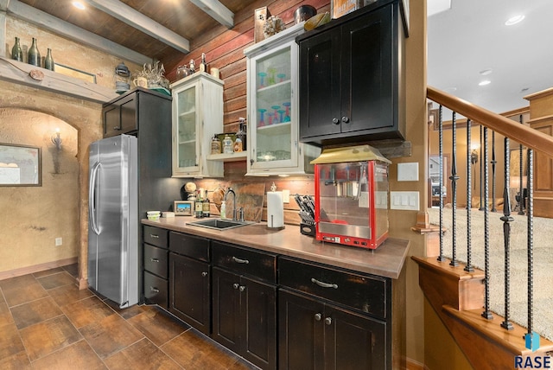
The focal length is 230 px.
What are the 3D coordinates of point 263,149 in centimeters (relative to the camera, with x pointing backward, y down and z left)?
(-208, -33, 11)

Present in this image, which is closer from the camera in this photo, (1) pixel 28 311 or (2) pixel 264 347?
(2) pixel 264 347

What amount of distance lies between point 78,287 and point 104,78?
2.84m

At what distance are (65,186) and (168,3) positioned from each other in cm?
332

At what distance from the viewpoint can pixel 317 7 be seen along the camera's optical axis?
204 cm

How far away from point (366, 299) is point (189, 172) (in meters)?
2.15

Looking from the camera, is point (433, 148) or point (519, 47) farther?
point (433, 148)

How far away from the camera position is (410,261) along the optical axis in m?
1.63

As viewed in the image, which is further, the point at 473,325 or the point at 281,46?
the point at 281,46

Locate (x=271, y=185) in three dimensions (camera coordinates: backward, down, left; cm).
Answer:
(-233, 0, 5)

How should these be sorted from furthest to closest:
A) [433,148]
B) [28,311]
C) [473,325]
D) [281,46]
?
[433,148] > [28,311] > [281,46] > [473,325]

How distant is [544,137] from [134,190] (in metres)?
3.05

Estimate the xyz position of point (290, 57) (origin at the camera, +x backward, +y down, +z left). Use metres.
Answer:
(-1.88, -1.05, -0.12)

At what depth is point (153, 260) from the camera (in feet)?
7.62

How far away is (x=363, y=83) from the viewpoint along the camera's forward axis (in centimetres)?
141

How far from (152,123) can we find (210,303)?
2031 mm

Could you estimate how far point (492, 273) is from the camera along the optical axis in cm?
150

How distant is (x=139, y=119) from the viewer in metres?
2.48

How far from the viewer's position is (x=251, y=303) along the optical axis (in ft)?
5.06

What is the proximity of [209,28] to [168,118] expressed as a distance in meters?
1.27

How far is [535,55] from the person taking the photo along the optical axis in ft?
10.4

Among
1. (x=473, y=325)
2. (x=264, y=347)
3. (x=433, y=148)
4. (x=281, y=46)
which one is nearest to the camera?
(x=473, y=325)

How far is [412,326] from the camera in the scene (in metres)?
1.63
